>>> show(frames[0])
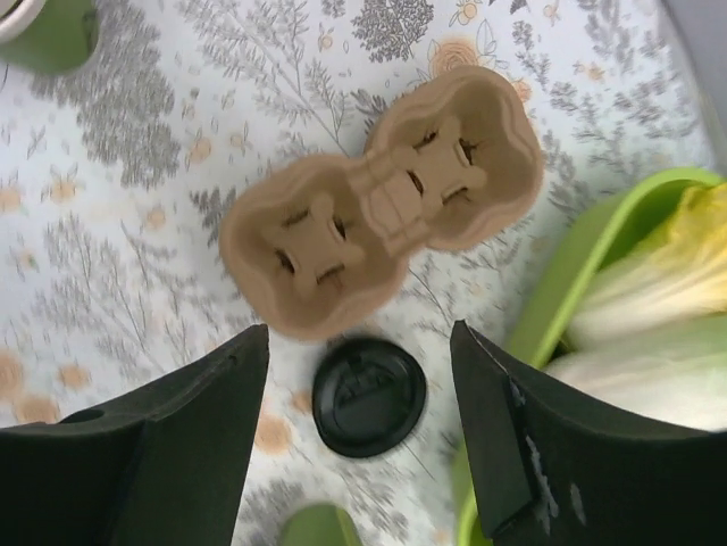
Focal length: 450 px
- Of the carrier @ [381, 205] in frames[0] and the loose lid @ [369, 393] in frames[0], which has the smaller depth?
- The carrier
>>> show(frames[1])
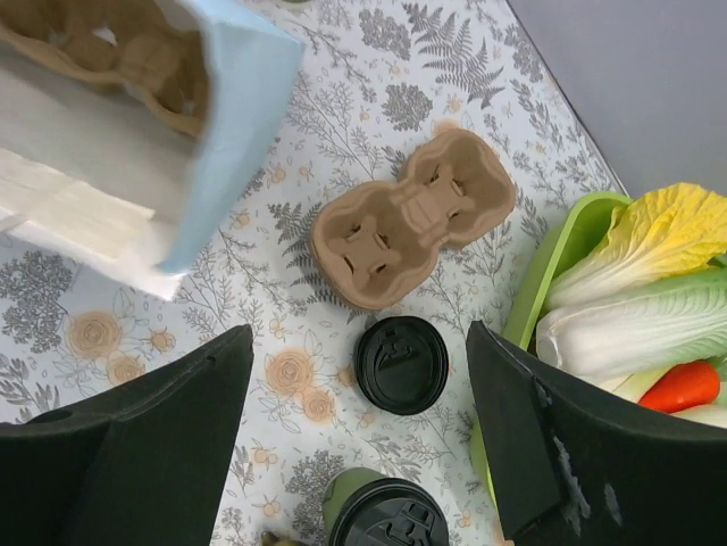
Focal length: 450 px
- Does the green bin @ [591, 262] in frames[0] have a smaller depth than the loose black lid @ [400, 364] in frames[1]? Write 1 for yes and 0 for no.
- 1
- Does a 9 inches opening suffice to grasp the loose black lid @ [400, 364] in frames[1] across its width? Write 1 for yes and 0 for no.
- 1
